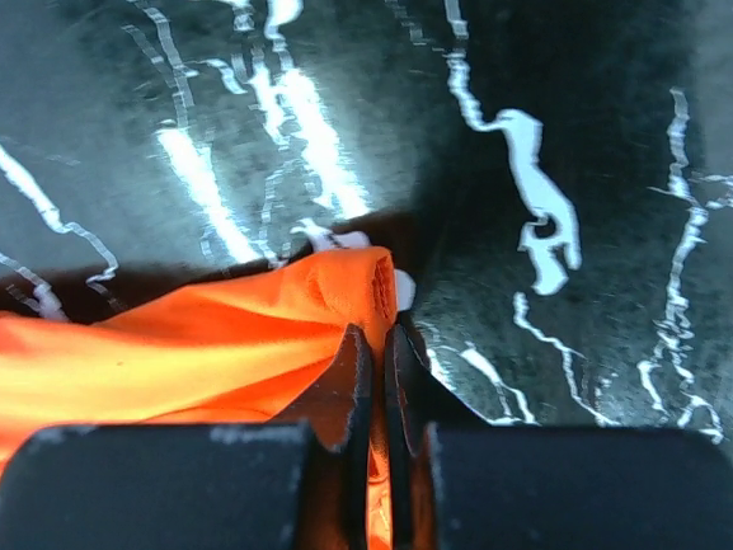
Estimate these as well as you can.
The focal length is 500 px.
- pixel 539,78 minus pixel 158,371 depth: -0.059 meters
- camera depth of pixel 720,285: 0.120 meters
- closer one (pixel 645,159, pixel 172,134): Pixel 645,159
